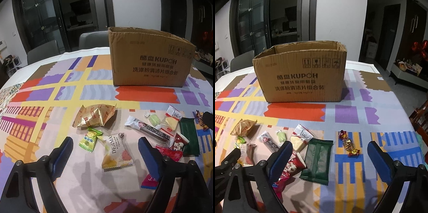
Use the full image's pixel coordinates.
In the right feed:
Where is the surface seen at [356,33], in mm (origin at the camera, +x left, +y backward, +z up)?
(-406, -977, 937)

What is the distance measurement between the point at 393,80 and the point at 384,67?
640 mm

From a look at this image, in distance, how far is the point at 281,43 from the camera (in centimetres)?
277.7

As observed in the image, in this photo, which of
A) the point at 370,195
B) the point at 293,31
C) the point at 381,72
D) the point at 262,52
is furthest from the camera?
the point at 293,31

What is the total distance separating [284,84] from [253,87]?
256mm

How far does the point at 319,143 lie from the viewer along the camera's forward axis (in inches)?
8.02

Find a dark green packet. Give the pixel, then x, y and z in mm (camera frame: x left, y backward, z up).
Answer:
(318,161), at (8, -176, -107)

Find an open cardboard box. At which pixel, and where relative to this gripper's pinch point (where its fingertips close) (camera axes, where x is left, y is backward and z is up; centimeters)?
[302,77], offset (5.8, -10.9, 11.5)

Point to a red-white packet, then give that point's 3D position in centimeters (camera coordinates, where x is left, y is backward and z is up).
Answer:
(294, 165), at (5.2, -15.9, -10.7)

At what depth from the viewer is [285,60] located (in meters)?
0.202

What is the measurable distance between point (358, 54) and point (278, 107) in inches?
51.45

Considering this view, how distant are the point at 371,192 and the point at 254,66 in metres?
0.389

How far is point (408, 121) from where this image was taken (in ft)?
0.777

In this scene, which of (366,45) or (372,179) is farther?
(366,45)

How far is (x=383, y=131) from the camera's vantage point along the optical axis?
222 millimetres

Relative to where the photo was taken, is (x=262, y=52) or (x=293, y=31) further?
(x=293, y=31)

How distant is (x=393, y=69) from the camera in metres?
1.766

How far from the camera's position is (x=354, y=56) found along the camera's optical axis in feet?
3.995

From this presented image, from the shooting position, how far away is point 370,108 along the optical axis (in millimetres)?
279

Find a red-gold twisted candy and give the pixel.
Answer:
(349, 144)

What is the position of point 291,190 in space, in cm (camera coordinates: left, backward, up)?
(6.2, -13.7, -15.7)
